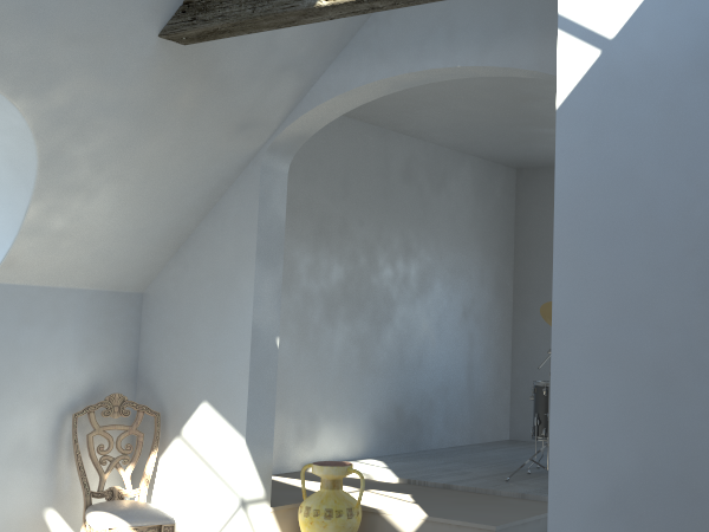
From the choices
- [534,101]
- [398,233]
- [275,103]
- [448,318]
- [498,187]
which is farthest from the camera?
[498,187]

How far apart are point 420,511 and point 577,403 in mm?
3099

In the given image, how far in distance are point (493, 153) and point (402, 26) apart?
4.54 metres

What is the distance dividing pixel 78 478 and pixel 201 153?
2228 mm

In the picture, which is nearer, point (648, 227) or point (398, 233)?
point (648, 227)

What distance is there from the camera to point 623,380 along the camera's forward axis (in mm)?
3798

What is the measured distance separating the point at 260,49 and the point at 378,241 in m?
3.67

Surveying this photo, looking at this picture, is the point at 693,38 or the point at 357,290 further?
the point at 357,290

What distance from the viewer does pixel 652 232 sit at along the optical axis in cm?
377

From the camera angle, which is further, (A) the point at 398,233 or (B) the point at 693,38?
(A) the point at 398,233

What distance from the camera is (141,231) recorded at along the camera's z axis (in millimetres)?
6762

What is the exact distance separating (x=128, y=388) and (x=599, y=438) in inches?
163

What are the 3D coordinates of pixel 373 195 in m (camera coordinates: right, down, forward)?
(0.18, -0.63, 9.39)

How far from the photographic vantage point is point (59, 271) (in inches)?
262

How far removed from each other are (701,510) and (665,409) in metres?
0.36

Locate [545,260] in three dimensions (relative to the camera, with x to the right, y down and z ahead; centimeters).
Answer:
(205, -6, 1117)

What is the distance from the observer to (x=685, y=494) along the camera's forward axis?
11.9ft

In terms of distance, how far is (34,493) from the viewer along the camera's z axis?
6648 mm

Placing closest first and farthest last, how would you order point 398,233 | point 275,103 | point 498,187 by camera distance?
point 275,103 → point 398,233 → point 498,187

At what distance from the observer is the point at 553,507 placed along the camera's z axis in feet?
12.9

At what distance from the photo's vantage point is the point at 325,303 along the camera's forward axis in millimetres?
8850

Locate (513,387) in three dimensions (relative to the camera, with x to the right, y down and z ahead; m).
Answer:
(1.72, 1.31, 11.30)

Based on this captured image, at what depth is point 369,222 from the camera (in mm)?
9335
